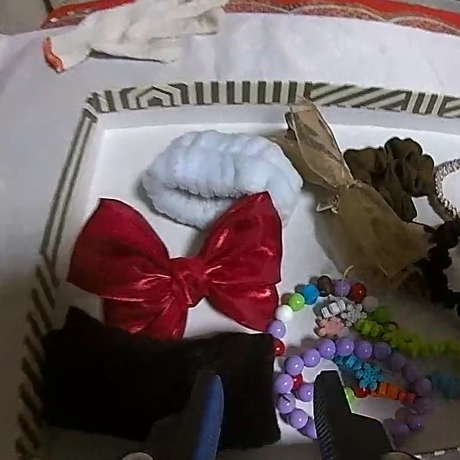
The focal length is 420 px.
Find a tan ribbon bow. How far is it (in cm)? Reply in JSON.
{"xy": [384, 247], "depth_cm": 20.6}
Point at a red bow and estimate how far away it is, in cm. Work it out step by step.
Pixel: (146, 287)
Edges: (68, 271), (280, 262)
Size in the image = √((280 − 68)² + (271 − 262)²) = 212 px
Actual size ≈ 10.6 cm
Distance from the camera = focal length × actual size ÷ size in the image = 420 × 10.6 ÷ 212 = 21.0 cm
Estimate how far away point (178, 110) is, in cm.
26.3
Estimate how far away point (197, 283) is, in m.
0.200
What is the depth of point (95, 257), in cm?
18.5
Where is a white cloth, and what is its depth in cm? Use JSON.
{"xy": [202, 170], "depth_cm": 20.8}
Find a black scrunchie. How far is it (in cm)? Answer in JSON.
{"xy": [445, 238], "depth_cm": 22.2}
